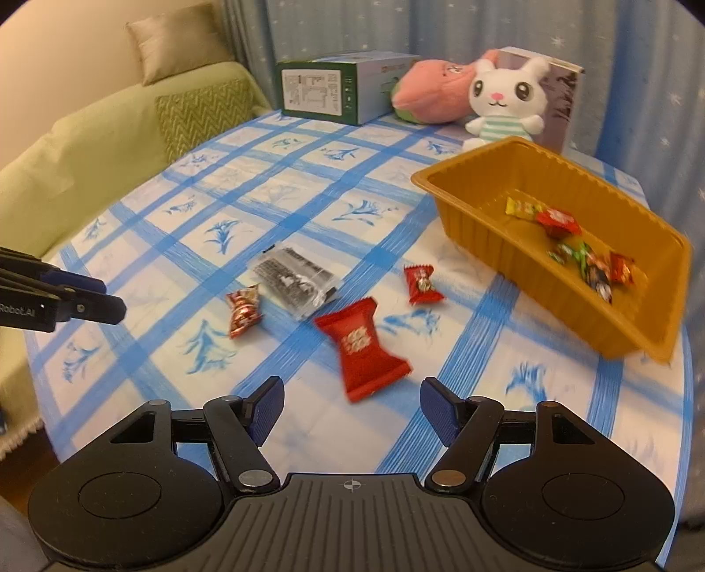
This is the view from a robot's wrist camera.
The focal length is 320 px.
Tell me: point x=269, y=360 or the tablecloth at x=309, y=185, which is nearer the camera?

Point x=269, y=360 is nearer.

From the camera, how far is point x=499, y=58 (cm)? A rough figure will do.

The depth is 38 cm.

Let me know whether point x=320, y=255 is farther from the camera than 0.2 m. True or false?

true

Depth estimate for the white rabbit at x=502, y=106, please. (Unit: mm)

It's about 368 mm away.

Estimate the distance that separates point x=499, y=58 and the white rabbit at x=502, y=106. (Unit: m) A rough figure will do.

approx 0.12 m

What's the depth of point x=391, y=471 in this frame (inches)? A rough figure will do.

I'd estimate 7 in.

